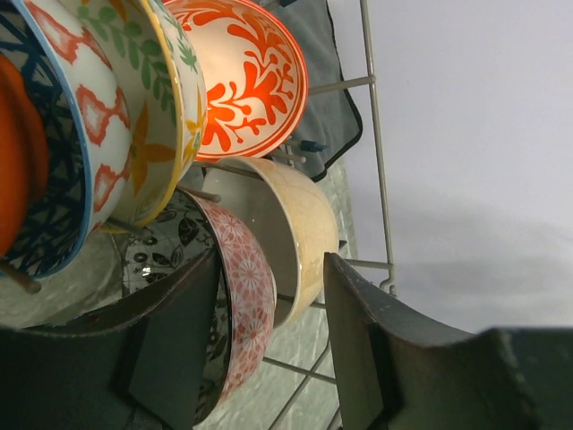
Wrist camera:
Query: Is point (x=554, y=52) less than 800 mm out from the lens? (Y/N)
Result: Y
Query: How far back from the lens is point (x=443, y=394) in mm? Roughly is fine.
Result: 48 mm
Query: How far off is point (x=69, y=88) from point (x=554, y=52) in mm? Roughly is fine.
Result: 525 mm
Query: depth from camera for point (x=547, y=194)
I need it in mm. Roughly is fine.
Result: 471 mm
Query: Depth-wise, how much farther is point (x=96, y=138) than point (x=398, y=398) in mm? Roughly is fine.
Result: 44 mm
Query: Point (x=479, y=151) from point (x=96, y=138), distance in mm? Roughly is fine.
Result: 518 mm
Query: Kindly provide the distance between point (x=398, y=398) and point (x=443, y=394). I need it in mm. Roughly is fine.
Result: 15 mm
